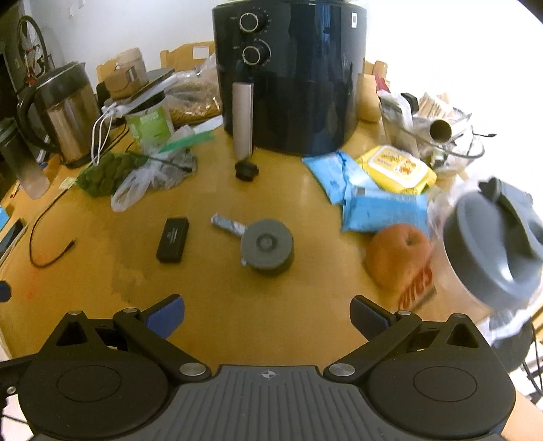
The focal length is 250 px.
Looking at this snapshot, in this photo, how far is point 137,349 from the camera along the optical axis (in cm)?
6.1

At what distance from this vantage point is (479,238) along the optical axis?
11.2 cm

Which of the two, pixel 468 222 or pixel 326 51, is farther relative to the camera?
pixel 326 51

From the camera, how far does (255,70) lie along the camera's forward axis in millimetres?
326

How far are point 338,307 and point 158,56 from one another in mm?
1109

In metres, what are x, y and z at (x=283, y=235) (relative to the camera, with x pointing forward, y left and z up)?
(0.274, -0.016, 0.001)

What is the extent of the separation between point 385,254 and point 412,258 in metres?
0.03

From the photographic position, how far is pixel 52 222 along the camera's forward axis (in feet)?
1.25

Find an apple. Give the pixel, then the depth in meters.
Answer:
(396, 254), 0.245 meters

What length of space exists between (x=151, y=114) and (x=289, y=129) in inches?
10.92

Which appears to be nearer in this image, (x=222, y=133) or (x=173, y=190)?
(x=173, y=190)

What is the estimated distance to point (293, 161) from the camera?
0.43 metres

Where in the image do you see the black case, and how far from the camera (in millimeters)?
(171, 240), 321 millimeters

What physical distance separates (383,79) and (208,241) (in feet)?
1.34

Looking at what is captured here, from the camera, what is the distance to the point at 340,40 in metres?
0.28

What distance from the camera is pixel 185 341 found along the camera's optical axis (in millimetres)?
255

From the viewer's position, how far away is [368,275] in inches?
11.60

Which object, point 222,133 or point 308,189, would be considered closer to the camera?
point 308,189

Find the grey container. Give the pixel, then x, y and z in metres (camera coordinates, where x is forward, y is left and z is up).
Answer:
[266,246], at (0.273, 0.002, -0.011)

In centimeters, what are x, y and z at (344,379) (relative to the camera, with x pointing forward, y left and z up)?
(5.4, -1.9, -3.5)
